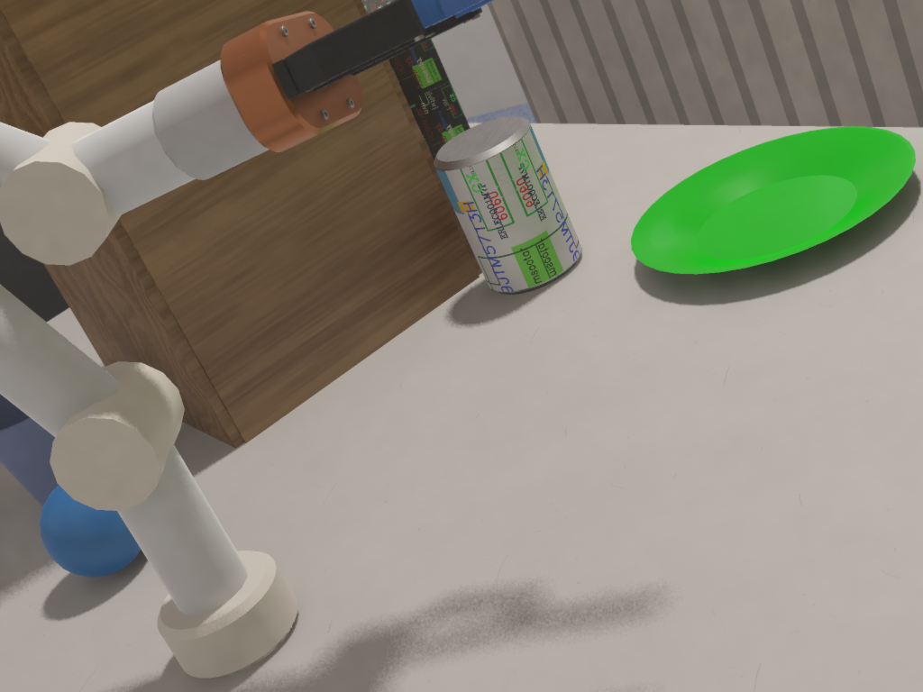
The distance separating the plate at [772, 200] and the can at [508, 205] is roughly 18.2 cm.
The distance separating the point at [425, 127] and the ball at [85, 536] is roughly 49.3 cm.
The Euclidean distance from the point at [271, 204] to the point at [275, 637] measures 34.1 cm.
